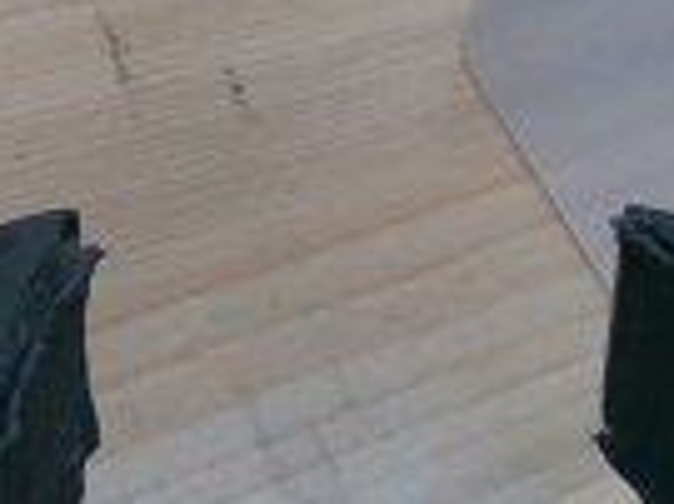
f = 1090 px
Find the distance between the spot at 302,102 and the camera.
21.9 centimeters from the camera.
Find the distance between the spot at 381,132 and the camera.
21.6 centimeters from the camera.
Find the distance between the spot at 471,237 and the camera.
20.4 centimeters from the camera.
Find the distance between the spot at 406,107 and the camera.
22.0 centimeters from the camera.
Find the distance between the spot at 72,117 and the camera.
21.3 centimeters from the camera.
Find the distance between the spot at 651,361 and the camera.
9.7 centimeters from the camera.
